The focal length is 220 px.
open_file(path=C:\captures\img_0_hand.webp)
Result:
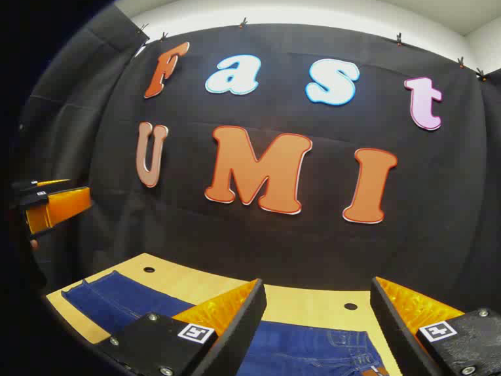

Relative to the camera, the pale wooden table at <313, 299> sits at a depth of 66.9 centimetres.
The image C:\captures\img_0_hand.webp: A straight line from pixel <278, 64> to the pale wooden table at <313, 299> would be 107.2 centimetres long.
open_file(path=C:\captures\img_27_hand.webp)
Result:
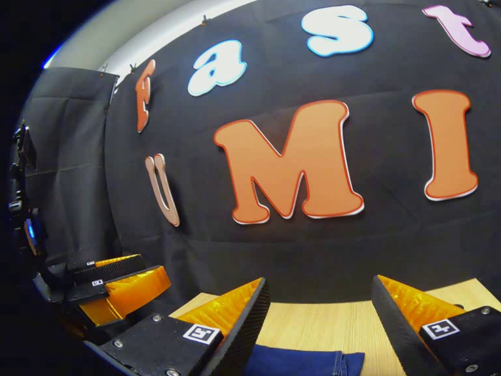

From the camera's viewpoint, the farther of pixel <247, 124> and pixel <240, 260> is pixel <240, 260>.
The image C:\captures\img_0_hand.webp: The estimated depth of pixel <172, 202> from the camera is 82.4 centimetres.
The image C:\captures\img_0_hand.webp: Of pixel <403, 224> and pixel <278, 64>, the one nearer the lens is pixel <403, 224>.
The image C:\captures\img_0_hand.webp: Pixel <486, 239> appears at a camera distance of 45.7 centimetres.
